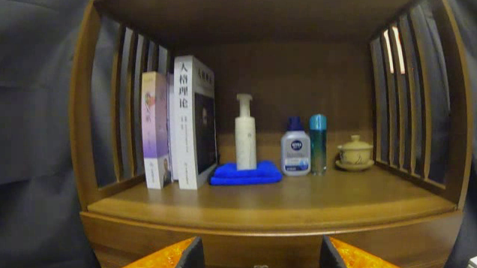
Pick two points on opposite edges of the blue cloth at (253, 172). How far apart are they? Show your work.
Physical size: about 12.6 cm
Endpoints: (212, 175), (279, 171)
Size in the image = sqrt((279 - 212)^2 + (175 - 171)^2) = 67 px
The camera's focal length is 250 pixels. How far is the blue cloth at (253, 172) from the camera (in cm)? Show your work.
Depth = focal length * physical size / size in the image = 250 * 12.6 / 67 = 47.0 cm
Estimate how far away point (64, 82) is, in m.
0.669
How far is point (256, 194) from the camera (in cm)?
38.5
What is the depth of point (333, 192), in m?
0.376
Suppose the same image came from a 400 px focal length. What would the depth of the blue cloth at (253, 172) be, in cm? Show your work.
Depth = focal length * physical size / size in the image = 400 * 12.6 / 67 = 75.2 cm
